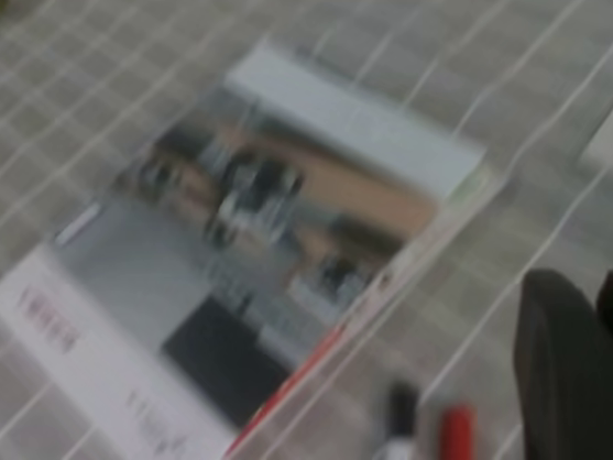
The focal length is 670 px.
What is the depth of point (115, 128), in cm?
57.2
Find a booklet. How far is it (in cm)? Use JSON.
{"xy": [262, 229], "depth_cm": 46.1}
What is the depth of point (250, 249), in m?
0.452
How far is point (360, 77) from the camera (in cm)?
56.6
